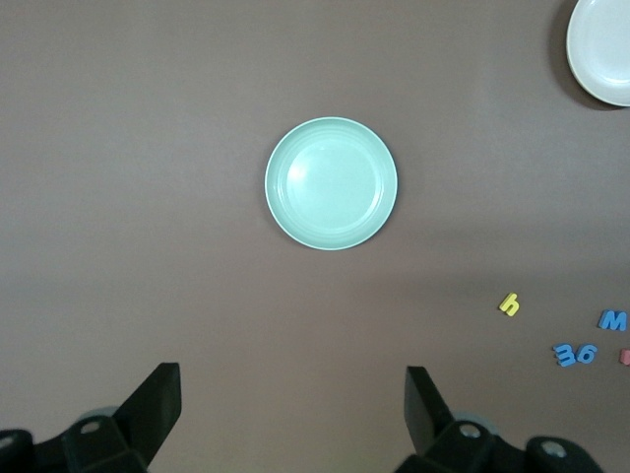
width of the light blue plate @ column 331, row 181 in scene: 0.20 m
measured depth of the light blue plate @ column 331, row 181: 0.60 m
